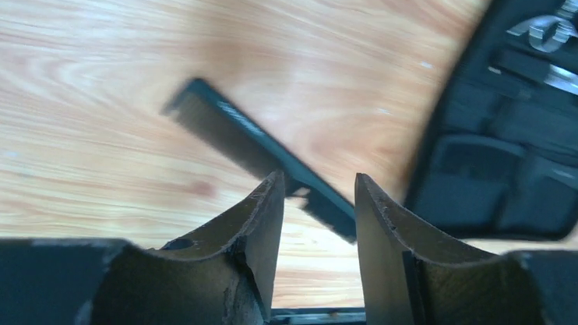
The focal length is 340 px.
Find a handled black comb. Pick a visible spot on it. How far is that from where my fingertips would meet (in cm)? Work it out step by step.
Where the fingertips would meet: at (319, 180), depth ≈ 14.9 cm
Handled black comb: at (205, 112), depth ≈ 18.5 cm
Ahead = object depth - fingertip depth = 18.5 - 14.9 = 3.6 cm
Right of the fingertips ≈ -6.3 cm
Down from the fingertips ≈ -3.3 cm
Distance = sqrt(ahead^2 + right^2 + down^2) = sqrt(3.6^2 + (-6.3)^2 + (-3.3)^2) = 8.0 cm
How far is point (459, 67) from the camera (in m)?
0.219
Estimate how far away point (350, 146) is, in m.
0.230
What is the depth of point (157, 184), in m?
0.199
